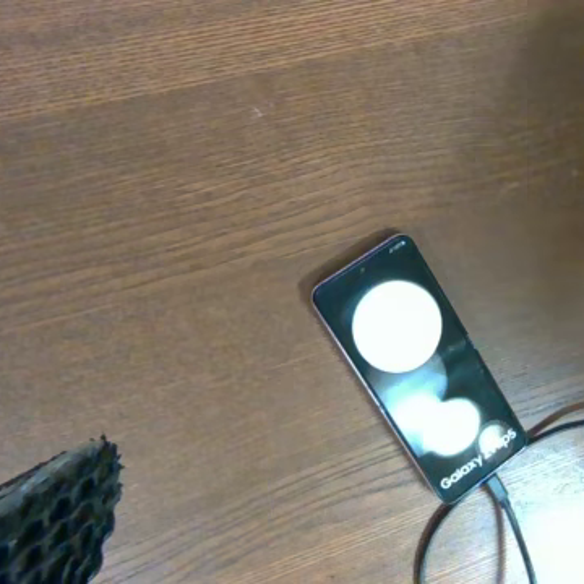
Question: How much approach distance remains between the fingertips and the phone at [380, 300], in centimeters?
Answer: Approx. 21 centimeters.

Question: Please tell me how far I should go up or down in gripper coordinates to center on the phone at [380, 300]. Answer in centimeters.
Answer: 7 centimeters down.

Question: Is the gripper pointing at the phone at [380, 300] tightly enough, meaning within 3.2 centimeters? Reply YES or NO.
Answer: NO.

